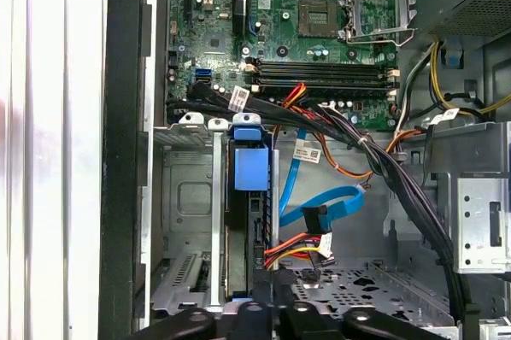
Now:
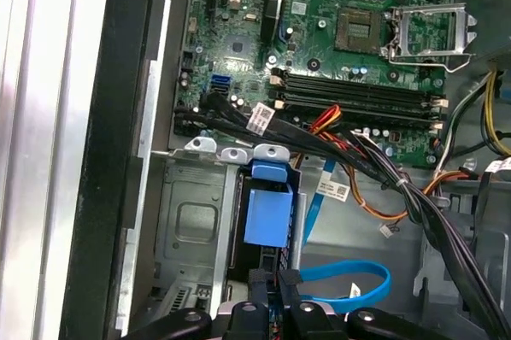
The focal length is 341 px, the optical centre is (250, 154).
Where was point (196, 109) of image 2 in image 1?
[184, 99]
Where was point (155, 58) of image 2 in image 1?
[149, 55]
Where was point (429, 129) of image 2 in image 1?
[386, 96]
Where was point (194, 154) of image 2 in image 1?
[186, 129]
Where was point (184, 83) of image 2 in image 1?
[171, 78]
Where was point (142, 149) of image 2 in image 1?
[146, 126]
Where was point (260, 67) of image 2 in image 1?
[236, 58]
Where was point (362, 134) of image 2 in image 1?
[329, 106]
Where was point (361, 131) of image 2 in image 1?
[327, 104]
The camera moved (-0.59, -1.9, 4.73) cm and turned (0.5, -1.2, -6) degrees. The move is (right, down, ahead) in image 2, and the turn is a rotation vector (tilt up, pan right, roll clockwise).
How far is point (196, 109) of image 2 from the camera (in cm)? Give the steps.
Match in image 1: (184, 99)
Lens distortion: small
With the camera's turn undone = (184, 99) rotated by (-0.5, 1.2, 6) degrees = (197, 96)
Disparity in y = 96 - 109 = -13 px
Pixels from centre = 96 - 154 = -58 px
Depth = (focal length × move down - pixels from centre × move ahead) / disparity = (341 × (-1.9) - (-58) × 4.73) / (-13) = (-647.9 - (-274.34)) / (-13) = -373.56 / (-13) = 28.7 cm
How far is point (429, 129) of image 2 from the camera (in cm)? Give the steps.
Match in image 1: (386, 96)
Lens distortion: small
With the camera's turn undone = (386, 96) rotated by (-0.5, 1.2, 6) degrees = (399, 114)
Disparity in x = 399 - 429 = -30 px
Pixels from centre = 399 - 250 = 149 px
Depth = (focal length × move right - pixels from centre × move ahead) / disparity = (341 × (-0.59) - 149 × 4.73) / (-30) = (-201.19 - 704.77) / (-30) = -905.96 / (-30) = 30.2 cm
